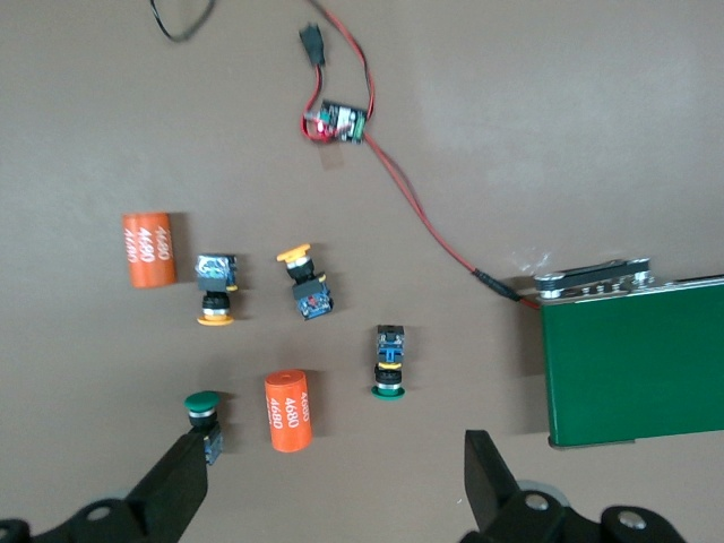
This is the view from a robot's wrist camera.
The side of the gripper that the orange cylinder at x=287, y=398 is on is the left.
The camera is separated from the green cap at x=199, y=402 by 20 in.
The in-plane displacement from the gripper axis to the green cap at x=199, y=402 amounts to 7 in to the left and 4 in down.
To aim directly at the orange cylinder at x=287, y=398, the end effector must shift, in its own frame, down.
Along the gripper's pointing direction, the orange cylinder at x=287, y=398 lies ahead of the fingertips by 12 in.
